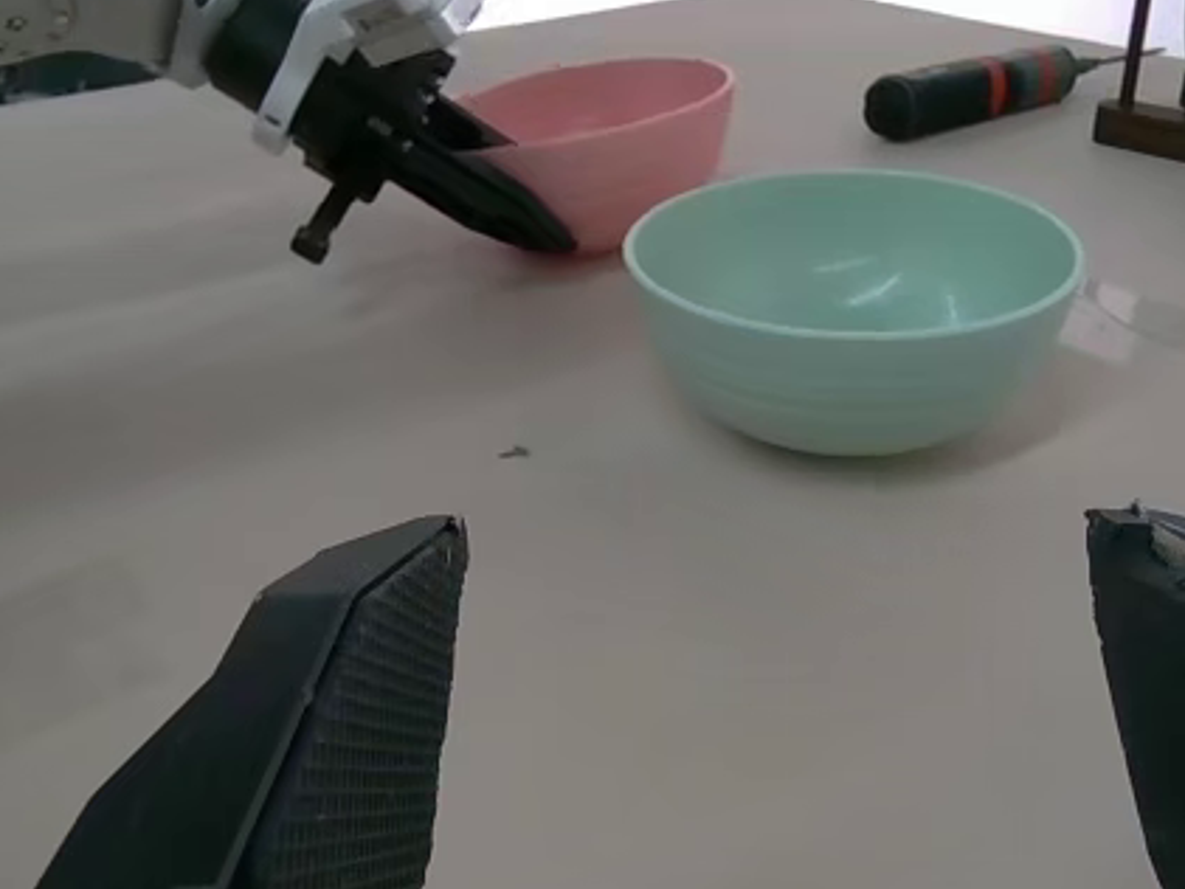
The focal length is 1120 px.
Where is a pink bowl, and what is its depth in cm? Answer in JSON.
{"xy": [617, 139], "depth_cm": 41.6}
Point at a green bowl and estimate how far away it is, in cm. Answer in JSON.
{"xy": [924, 271], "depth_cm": 37.4}
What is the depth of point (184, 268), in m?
0.46
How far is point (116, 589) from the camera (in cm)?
28.2
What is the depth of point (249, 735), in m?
0.07
